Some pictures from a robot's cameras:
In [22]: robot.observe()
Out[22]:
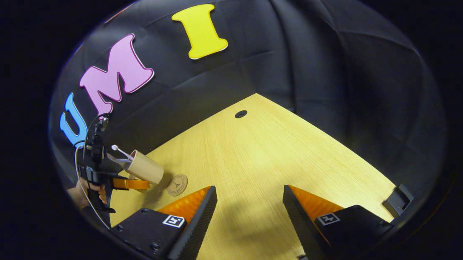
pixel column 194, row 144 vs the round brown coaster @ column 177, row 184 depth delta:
147 mm
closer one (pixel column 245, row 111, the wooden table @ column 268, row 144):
the wooden table @ column 268, row 144
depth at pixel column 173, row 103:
534 mm
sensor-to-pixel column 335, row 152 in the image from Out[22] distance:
224 mm
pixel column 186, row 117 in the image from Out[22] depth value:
599 mm
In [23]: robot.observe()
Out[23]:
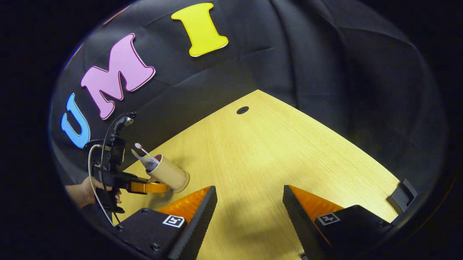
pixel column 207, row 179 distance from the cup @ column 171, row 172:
100 mm
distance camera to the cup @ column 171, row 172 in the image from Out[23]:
319 mm
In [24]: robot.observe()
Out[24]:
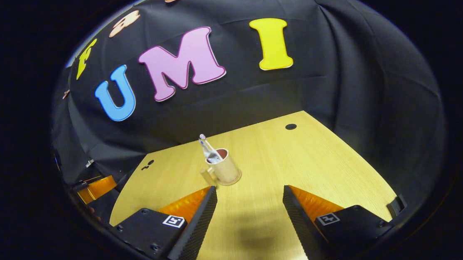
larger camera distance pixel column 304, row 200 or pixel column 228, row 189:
pixel column 228, row 189
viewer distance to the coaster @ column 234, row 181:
393 mm
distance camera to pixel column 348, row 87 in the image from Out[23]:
350 mm
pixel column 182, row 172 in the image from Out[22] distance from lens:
391 mm
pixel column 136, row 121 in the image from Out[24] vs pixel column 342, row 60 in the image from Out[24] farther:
pixel column 136, row 121 in the image from Out[24]
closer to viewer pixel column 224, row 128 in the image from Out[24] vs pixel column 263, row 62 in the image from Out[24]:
pixel column 263, row 62 in the image from Out[24]
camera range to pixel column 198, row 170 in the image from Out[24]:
499 mm
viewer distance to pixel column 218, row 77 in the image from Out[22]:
529 mm
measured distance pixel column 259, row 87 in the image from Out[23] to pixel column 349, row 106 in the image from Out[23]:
441 mm
